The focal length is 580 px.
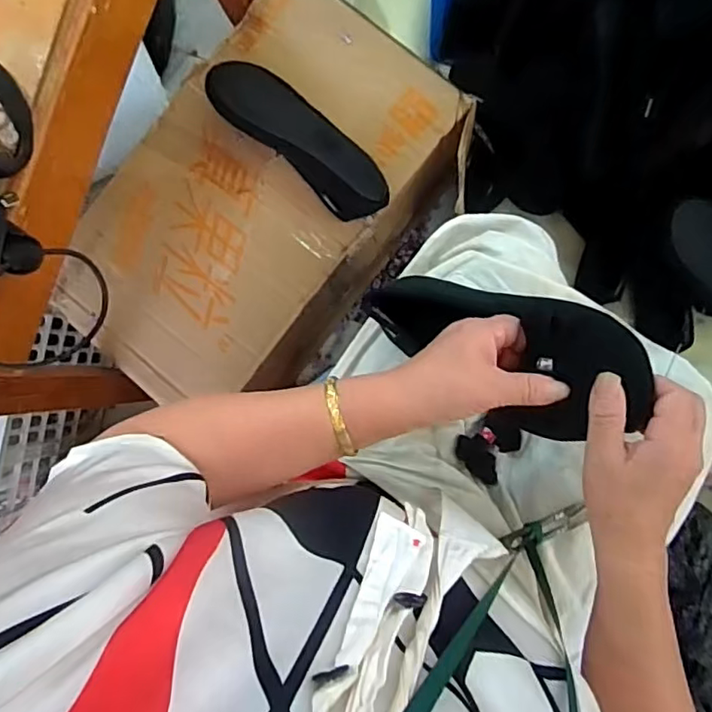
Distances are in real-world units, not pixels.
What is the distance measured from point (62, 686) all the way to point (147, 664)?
0.089ft

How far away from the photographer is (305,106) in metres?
0.702

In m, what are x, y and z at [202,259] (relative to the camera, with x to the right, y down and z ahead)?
(-0.197, -0.124, 0.737)

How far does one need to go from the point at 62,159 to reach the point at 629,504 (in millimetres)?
552

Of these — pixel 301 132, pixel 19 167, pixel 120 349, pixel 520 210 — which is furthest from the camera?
pixel 520 210

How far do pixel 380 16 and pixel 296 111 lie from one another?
437mm

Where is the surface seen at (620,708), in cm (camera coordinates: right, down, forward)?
(18.2, 24.2, 39.5)

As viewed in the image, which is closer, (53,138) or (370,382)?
(370,382)

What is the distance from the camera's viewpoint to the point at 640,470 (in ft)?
1.298

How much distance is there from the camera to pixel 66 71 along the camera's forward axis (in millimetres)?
483

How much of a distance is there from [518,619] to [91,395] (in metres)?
0.562

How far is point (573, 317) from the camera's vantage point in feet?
1.379

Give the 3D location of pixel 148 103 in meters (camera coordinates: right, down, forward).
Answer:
(-0.365, -0.444, 1.012)

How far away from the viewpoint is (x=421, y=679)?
0.251 metres

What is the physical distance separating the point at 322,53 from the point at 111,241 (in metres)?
0.370

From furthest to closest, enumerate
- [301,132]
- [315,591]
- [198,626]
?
[301,132] → [315,591] → [198,626]

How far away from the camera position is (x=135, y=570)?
0.227 m

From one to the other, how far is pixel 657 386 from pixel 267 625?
1.051 ft

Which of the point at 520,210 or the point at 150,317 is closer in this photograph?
the point at 150,317

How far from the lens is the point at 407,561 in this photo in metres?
0.309

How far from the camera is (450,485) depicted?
56.3cm

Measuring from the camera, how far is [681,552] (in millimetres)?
700

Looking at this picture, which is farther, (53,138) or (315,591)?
(53,138)
